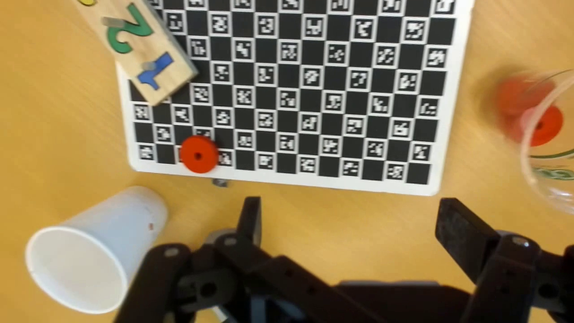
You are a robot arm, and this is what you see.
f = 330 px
**What's the z-distance of the wooden block at 134,67 from the camera, in metres?**
It's about 0.286m away.

**Estimate, in the real 3D scene, the distance from the patterned board at 314,177 to the wooden block at 134,67. [metres]**
0.187m

**Depth reading at the surface at 476,87, in metres?**
It's about 0.283m away.

